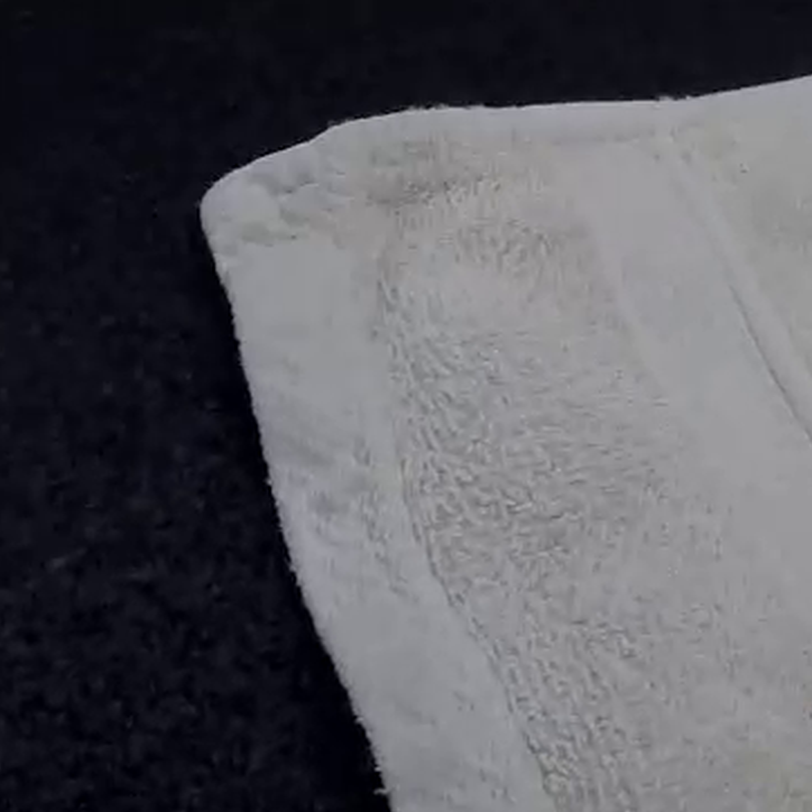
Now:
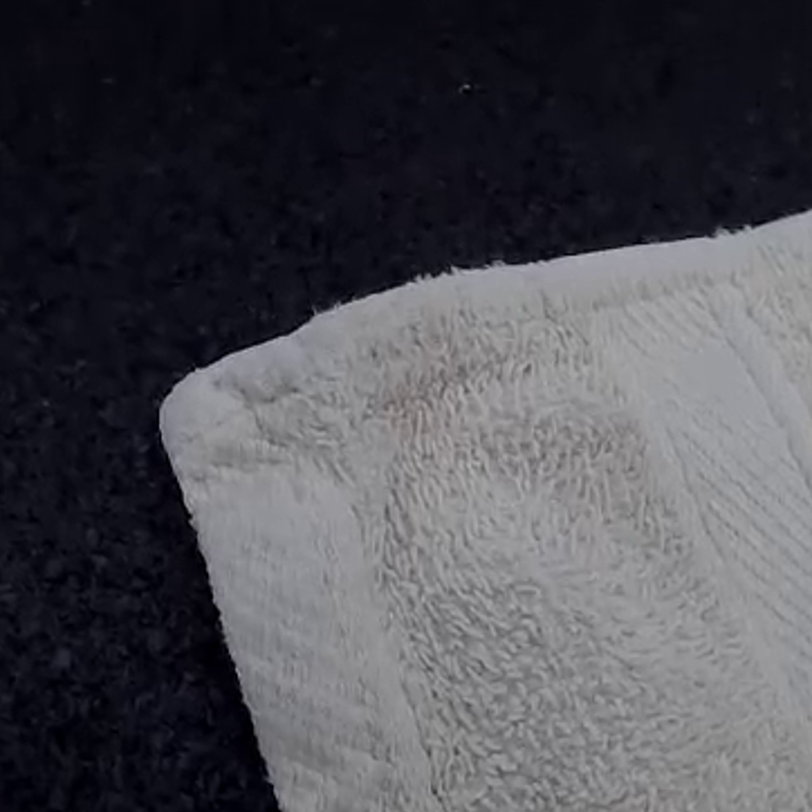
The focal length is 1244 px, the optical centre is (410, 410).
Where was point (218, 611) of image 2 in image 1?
[238, 342]
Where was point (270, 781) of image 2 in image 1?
[269, 482]
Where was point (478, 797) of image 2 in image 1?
[441, 503]
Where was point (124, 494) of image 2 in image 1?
[168, 268]
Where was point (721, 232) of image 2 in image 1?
[664, 98]
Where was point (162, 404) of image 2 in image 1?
[204, 197]
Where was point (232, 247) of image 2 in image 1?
[264, 91]
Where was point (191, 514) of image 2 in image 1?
[222, 277]
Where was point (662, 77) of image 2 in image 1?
out of view
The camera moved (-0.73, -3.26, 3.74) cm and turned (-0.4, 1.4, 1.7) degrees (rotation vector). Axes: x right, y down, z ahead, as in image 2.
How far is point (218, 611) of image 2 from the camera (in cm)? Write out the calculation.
In image 1: (238, 342)
Lens distortion: small
Corrected for the turn = (238, 342) rotated by (0.4, -1.4, -1.7) degrees = (205, 339)
Shift in y = 339 - 611 = -272 px
Pixels from centre = 339 - 410 = -71 px
Depth = (focal length * move down - pixels from centre * move ahead) / shift = (1244 * (-3.26) - (-71) * 3.74) / (-272) = (-4055.44 - (-265.54)) / (-272) = -3789.9 / (-272) = 13.9 cm
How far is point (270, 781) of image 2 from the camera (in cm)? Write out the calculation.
In image 1: (269, 482)
Lens distortion: too large to triangulate
Depth by eye ~ 13.4 cm
